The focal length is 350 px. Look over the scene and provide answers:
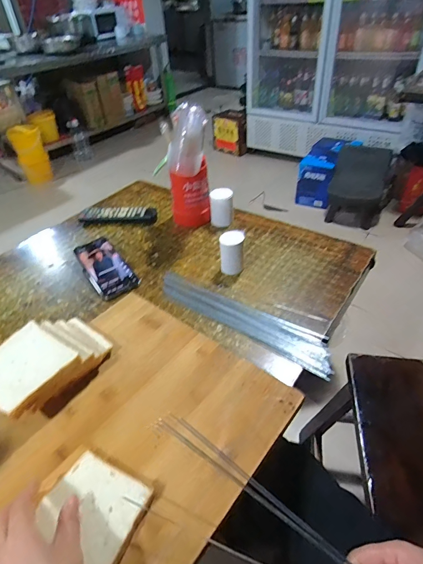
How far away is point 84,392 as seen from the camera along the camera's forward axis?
483mm

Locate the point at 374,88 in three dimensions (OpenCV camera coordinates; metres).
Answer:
(0.768, -0.909, 1.654)

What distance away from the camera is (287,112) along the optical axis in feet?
6.643

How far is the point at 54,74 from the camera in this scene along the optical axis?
2.362 metres

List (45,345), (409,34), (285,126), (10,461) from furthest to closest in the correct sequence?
(285,126)
(409,34)
(45,345)
(10,461)

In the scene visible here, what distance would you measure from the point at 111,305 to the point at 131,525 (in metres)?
0.354

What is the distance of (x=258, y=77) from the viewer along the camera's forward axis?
1.991 meters

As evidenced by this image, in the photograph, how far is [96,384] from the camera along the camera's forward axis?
0.488 metres

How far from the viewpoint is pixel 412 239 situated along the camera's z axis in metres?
1.431

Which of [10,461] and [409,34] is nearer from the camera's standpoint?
[10,461]

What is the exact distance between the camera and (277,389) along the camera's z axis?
474 mm

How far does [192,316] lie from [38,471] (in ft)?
0.998

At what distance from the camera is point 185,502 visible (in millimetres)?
377

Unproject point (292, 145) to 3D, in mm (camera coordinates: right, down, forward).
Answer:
(485, -813, 2100)

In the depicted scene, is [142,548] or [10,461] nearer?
[142,548]

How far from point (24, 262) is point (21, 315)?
0.167 m

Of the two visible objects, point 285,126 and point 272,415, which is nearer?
point 272,415

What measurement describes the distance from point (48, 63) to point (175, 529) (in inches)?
109.39

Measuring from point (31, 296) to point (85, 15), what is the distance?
2413 mm

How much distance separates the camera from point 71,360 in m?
0.455

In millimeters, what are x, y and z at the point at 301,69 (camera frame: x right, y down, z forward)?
(479, -1128, 1869)

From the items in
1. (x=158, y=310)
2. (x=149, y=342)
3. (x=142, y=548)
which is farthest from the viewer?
(x=158, y=310)

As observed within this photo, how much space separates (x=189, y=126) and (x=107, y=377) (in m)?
0.449
